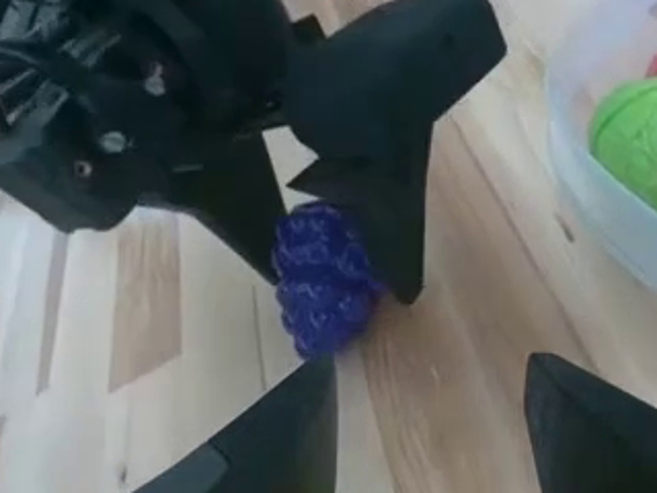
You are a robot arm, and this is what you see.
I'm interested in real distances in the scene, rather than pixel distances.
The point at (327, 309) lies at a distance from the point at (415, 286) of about 3.4 cm.
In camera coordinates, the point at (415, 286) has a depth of 24.7 cm.
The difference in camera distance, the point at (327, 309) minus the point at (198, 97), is 3.7 cm.
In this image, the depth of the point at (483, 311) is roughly 24.8 cm.
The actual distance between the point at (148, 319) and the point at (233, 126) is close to 16.3 cm.
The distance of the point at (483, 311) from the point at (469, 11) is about 11.3 cm.
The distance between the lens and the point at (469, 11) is 18.1 cm.
